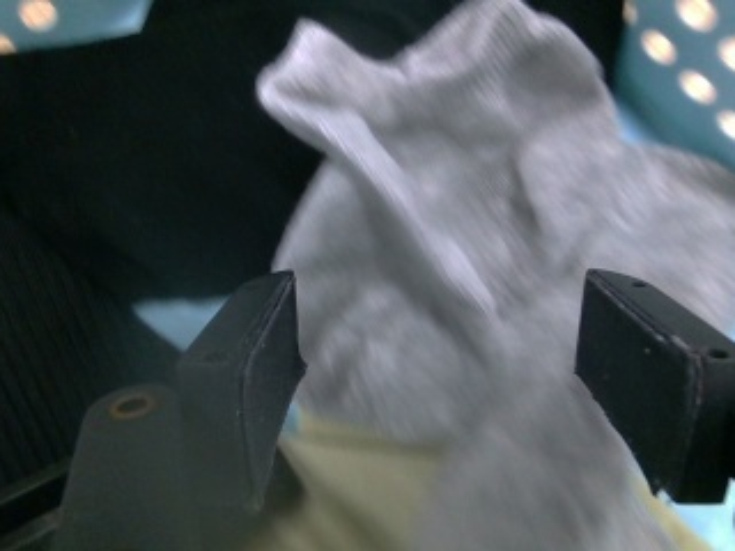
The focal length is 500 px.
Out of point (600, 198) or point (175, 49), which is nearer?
point (600, 198)

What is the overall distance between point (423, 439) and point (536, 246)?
0.056 meters

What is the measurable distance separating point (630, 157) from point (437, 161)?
0.053m

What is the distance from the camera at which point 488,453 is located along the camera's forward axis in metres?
0.117

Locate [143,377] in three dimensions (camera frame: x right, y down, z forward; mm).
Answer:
(-58, 27, 134)

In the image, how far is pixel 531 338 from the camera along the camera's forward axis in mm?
120

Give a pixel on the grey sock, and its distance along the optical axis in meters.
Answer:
[506, 265], 0.124 meters

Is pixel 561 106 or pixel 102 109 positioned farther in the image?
pixel 102 109

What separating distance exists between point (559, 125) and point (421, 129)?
1.43 inches

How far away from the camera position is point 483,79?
0.121 m

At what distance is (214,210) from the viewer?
147 mm

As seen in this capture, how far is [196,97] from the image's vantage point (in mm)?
146

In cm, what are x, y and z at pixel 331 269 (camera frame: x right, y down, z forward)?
(-0.9, -0.2, 13.0)

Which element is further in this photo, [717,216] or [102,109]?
[102,109]

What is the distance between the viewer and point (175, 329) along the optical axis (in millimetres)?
149

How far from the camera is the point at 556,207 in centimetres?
12.2

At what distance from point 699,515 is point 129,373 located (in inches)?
6.27

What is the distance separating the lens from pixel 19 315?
0.425ft
